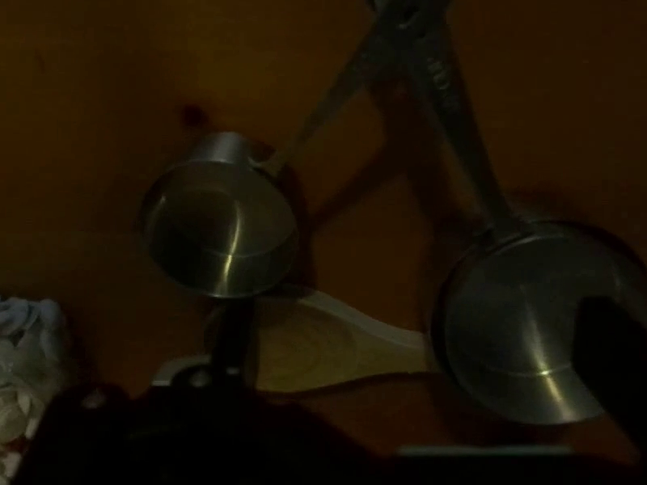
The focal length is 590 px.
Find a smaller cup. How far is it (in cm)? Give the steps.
Location: (220, 230)
Edge pixels: (170, 166), (271, 289)
Apparent span = √((271 − 170)² + (289 − 166)²) = 159 px
Actual span ≈ 6.3 cm
Depth = focal length × actual span ÷ apparent span = 590 × 6.3 ÷ 159 = 23.4 cm
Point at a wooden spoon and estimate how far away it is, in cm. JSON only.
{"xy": [344, 347], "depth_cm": 27.8}
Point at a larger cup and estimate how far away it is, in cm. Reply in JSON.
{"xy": [515, 326], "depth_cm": 22.1}
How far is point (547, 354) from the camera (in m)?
0.223
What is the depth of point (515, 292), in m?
0.215
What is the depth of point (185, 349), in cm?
28.6
